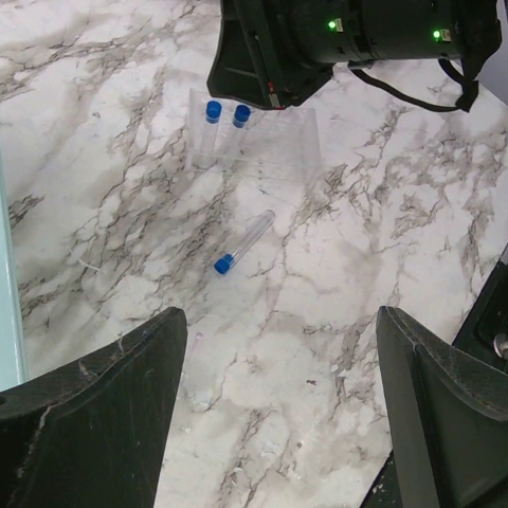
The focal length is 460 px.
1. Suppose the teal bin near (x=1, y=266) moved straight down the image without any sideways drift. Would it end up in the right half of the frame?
no
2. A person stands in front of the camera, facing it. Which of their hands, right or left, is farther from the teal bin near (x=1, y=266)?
left
